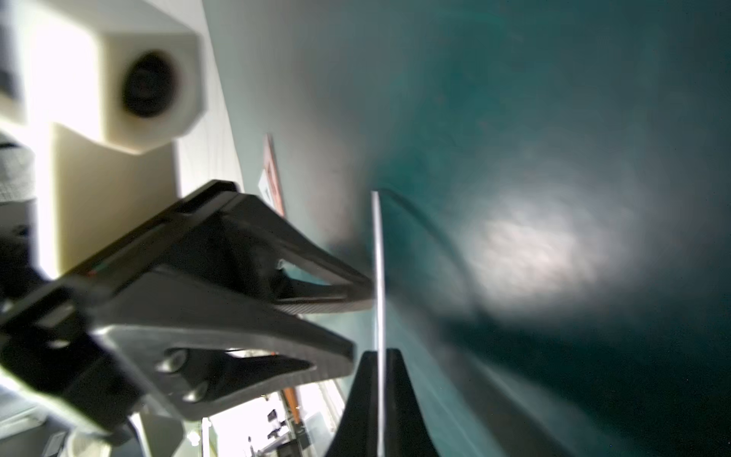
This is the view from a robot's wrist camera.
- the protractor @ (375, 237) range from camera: 11.4cm
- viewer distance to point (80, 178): 8.2cm
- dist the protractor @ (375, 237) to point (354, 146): 4.0cm
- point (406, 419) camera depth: 6.6cm
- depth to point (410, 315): 10.8cm
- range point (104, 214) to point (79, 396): 5.7cm
